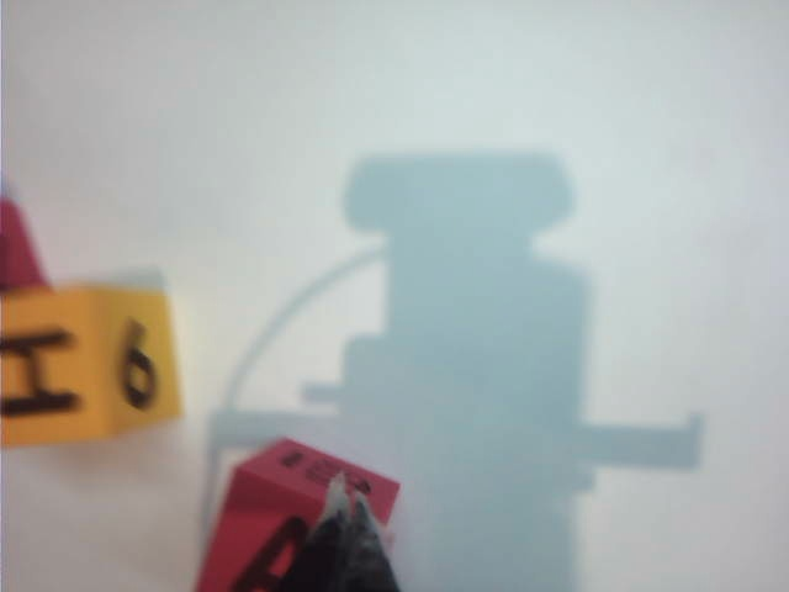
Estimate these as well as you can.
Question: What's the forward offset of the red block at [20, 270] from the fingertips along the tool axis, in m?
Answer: 0.136 m

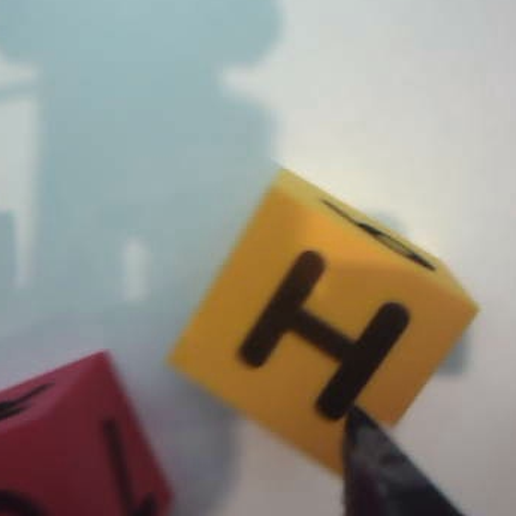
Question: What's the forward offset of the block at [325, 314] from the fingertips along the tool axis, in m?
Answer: 0.047 m

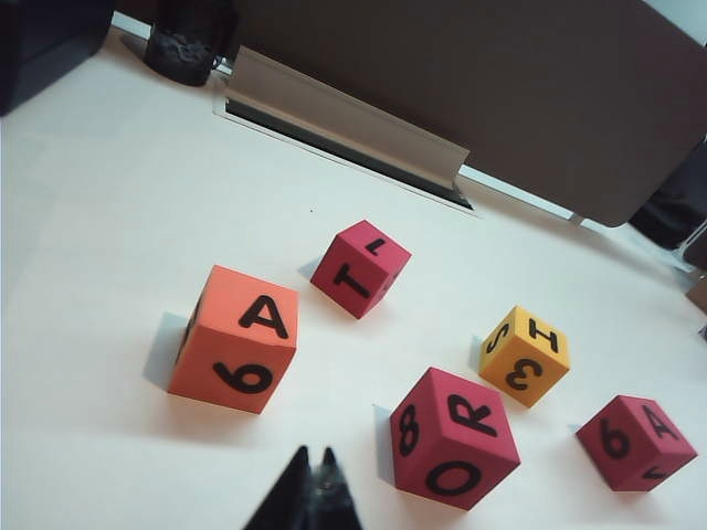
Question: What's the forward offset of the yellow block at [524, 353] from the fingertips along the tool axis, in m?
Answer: 0.243 m

